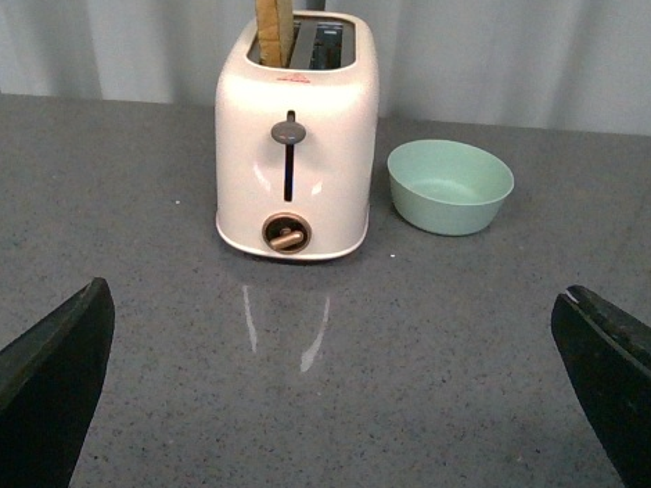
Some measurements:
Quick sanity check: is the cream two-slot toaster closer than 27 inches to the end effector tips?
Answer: yes
